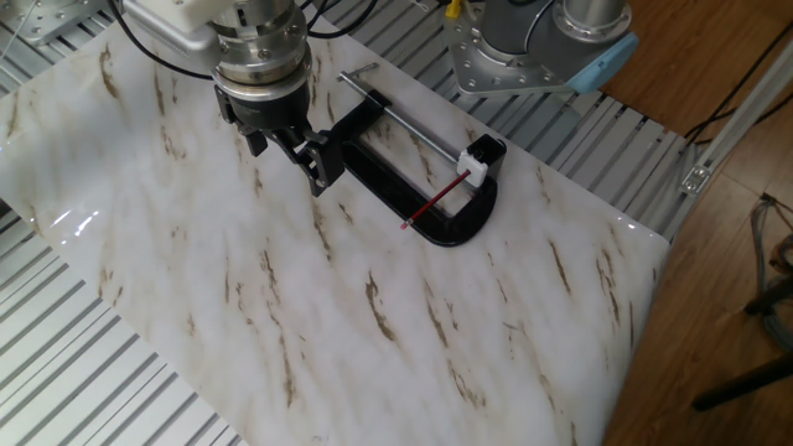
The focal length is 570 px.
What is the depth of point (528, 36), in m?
0.92
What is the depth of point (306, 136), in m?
0.55
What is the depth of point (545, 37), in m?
0.90
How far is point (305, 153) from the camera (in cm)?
58.2
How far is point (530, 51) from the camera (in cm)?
93.4
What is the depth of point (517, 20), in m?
0.92
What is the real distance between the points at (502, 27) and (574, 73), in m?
0.15
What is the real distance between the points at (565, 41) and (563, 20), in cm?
3.0
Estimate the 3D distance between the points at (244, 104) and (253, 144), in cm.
13.7
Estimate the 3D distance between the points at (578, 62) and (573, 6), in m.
0.09
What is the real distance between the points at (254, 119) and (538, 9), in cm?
56.7
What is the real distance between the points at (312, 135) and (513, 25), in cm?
52.5
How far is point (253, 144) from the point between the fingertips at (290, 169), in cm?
4.9
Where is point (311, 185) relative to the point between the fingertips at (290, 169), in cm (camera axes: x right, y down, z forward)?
3.0, 2.1, -3.8
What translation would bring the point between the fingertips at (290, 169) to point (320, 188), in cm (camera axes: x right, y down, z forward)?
3.8, 2.5, -3.5
